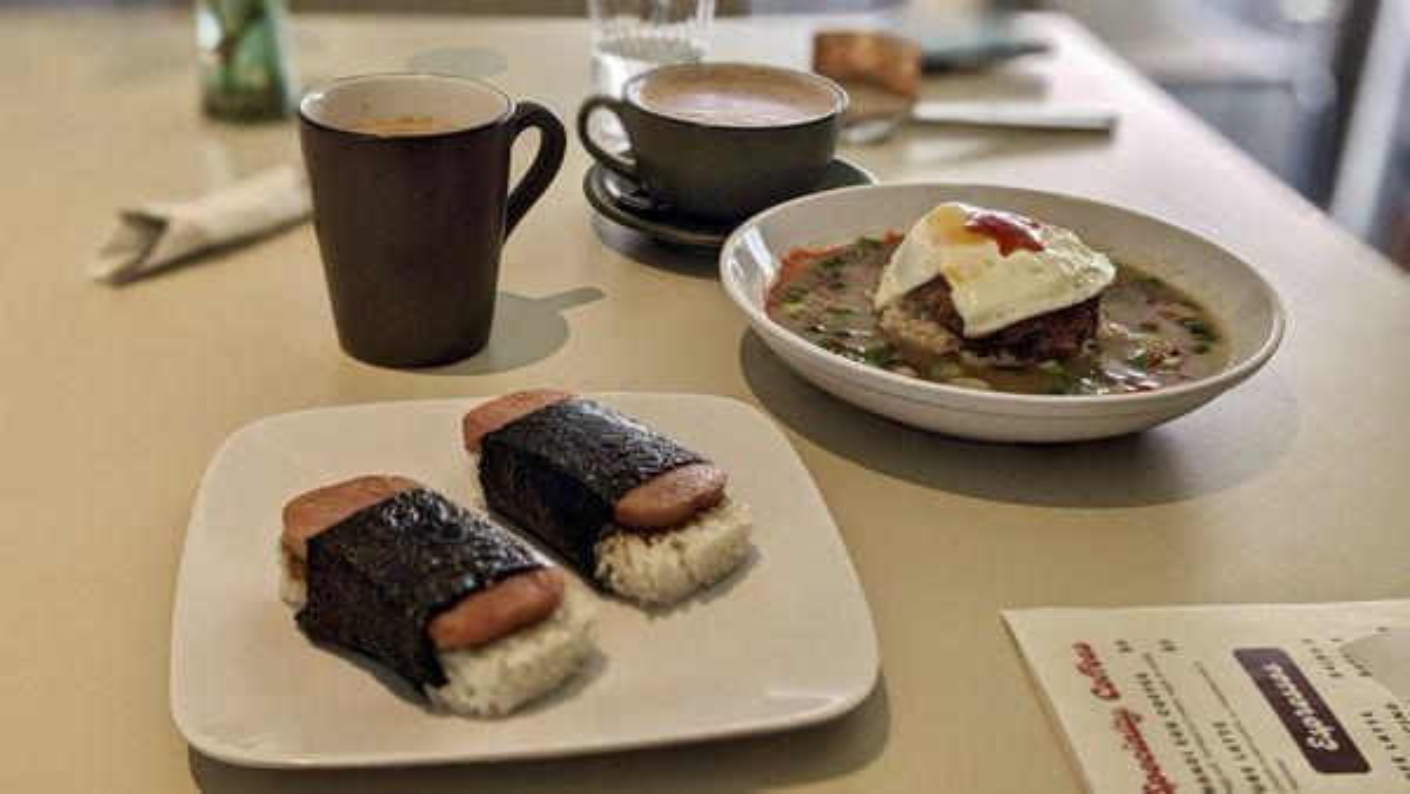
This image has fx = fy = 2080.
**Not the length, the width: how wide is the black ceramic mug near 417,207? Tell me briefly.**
4.4 inches or so.

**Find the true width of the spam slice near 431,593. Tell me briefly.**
2.1 inches or so.

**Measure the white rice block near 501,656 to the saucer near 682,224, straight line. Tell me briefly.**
Around 14.3 inches, point to point.

